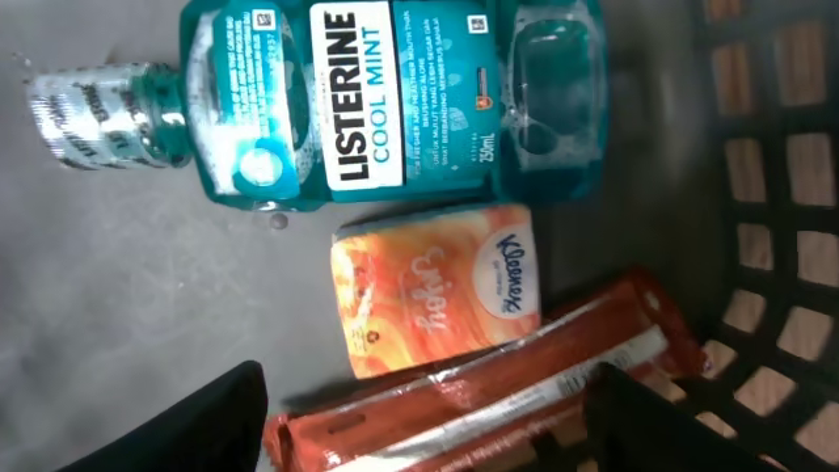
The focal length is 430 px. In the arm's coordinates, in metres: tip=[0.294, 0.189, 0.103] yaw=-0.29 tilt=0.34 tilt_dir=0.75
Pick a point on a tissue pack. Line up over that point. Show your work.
Tissue pack: at (439, 289)
Spot straight below the gripper: (391, 306)
Offset right in the picture ≈ 0.017 m
Offset up in the picture ≈ 0.005 m
Picture right, in the arm's axes = (cos(yaw), sin(yaw)) = (cos(-0.29), sin(-0.29)) = (0.958, -0.286)
Picture up, in the arm's axes = (-sin(yaw), cos(yaw)) = (0.286, 0.958)
Move = offset right × picture right + offset up × picture up = 0.017 × (0.958, -0.286) + 0.005 × (0.286, 0.958) = (0.018, 0.000) m
New position = tip + move = (0.294, 0.189) + (0.018, 0.000) = (0.312, 0.189) m
Distance to move = √(0.018² + 0.000²) = 0.018 m
Lined up already (within 0.02 m)? 0.018 < 0.02, so yes
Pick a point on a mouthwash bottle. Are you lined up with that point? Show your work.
Mouthwash bottle: at (392, 97)
Spot straight below the gripper: (391, 306)
Offset right in the picture ≈ -0.001 m
Offset up in the picture ≈ 0.069 m
Picture right, in the arm's axes = (cos(yaw), sin(yaw)) = (cos(-0.29), sin(-0.29)) = (0.958, -0.286)
Picture up, in the arm's axes = (-sin(yaw), cos(yaw)) = (0.286, 0.958)
Move = offset right × picture right + offset up × picture up = -0.001 × (0.958, -0.286) + 0.069 × (0.286, 0.958) = (0.019, 0.066) m
New position = tip + move = (0.294, 0.189) + (0.019, 0.066) = (0.313, 0.255) m
Distance to move = √(0.019² + 0.066²) = 0.069 m
Lined up (within 0.02 m)? 0.069 ≥ 0.02, so no
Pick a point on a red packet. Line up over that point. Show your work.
Red packet: at (498, 380)
Spot straight below the gripper: (391, 306)
Offset right in the picture ≈ 0.041 m
Offset up in the picture ≈ -0.032 m
Picture right, in the arm's axes = (cos(yaw), sin(yaw)) = (cos(-0.29), sin(-0.29)) = (0.958, -0.286)
Picture up, in the arm's axes = (-sin(yaw), cos(yaw)) = (0.286, 0.958)
Move = offset right × picture right + offset up × picture up = 0.041 × (0.958, -0.286) + (-0.032) × (0.286, 0.958) = (0.030, -0.042) m
New position = tip + move = (0.294, 0.189) + (0.030, -0.042) = (0.324, 0.147) m
Distance to move = √(0.030² + (-0.042)²) = 0.052 m
Lined up already (within 0.02 m)? 0.052 ≥ 0.02, so no
